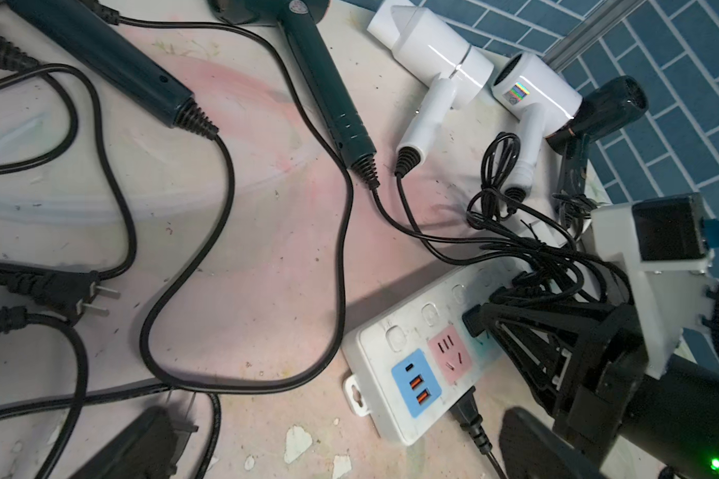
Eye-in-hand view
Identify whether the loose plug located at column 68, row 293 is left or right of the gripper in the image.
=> left
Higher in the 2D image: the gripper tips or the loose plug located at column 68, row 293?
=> the loose plug located at column 68, row 293
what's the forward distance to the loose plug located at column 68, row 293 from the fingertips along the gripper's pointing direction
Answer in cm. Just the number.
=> 8.8
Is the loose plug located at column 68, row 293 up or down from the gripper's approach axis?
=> down
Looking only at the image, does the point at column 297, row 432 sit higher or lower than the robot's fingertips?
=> lower
